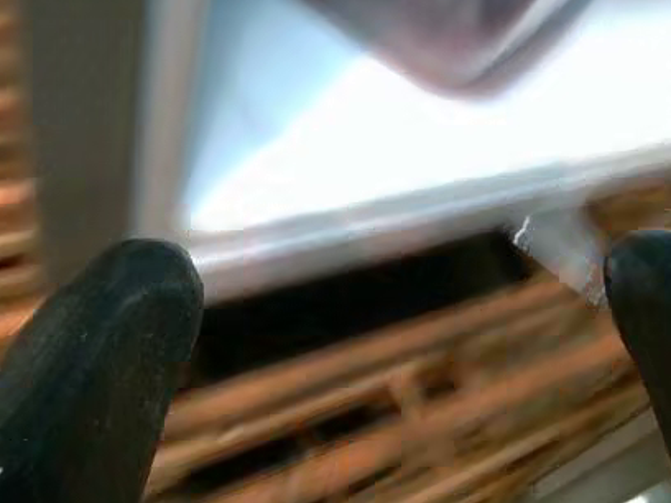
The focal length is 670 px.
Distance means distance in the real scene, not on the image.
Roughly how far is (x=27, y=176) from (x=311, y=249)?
0.300 feet

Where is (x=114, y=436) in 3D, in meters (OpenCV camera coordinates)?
(-0.024, 0.020, 0.075)

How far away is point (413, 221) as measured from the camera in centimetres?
24.8

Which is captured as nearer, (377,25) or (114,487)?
(114,487)

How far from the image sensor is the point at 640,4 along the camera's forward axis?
351 millimetres

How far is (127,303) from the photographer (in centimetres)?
7.8

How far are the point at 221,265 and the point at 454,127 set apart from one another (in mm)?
103

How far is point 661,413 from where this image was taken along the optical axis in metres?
0.092

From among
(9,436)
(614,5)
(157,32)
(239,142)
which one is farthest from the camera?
(614,5)

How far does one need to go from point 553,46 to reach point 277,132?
15.5 centimetres

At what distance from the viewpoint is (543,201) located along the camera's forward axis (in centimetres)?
28.8

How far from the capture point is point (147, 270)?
8.5 centimetres

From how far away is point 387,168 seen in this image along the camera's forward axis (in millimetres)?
230

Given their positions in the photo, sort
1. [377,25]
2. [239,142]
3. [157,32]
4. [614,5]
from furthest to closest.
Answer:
[614,5]
[377,25]
[239,142]
[157,32]

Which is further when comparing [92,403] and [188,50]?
[188,50]

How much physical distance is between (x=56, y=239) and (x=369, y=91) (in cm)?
11.9

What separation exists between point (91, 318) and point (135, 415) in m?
0.014

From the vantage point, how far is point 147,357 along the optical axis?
0.271 feet

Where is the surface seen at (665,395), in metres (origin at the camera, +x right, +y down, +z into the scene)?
(0.044, 0.019, 0.089)

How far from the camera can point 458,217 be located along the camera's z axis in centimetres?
26.2

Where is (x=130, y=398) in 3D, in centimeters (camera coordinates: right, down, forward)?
(-2.3, 1.7, 7.9)

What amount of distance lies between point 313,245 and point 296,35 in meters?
0.081

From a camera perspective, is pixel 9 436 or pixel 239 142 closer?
pixel 9 436
